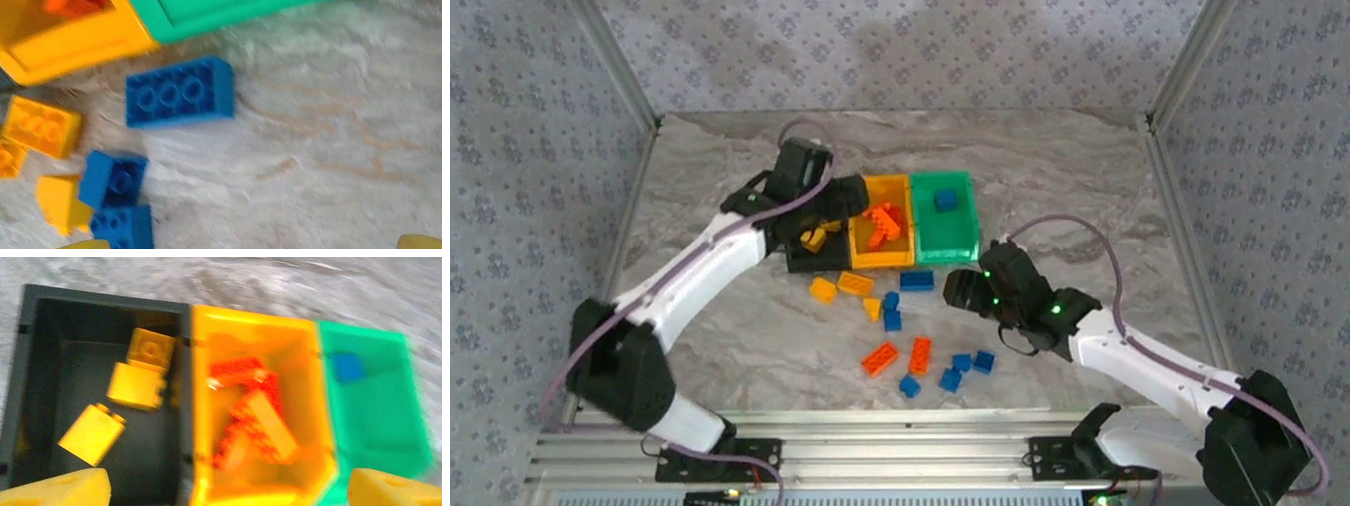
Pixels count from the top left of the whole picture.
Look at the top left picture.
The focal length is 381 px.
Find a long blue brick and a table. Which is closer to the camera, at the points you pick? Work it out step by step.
Long blue brick: at (179, 93), depth ≈ 21.2 cm
Table: at (404, 121), depth ≈ 18.0 cm
Depths: 18.0 < 21.2
Closer to the camera: table
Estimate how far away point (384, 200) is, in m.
0.179
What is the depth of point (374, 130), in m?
0.185
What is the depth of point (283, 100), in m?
0.208
